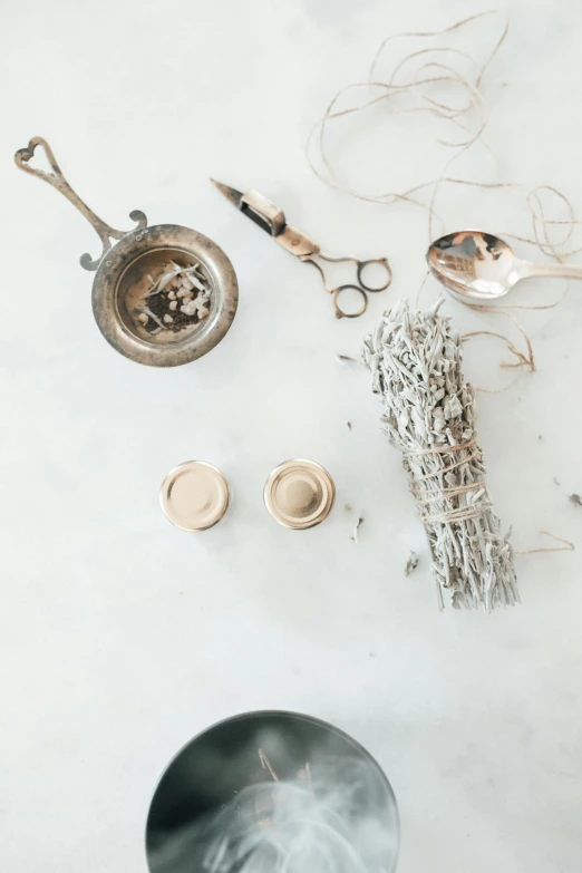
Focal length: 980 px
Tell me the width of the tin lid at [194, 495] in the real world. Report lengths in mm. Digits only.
41
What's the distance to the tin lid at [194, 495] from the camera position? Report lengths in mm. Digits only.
566
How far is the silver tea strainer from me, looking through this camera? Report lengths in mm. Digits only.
569
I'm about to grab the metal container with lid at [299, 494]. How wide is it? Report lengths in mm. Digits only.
41
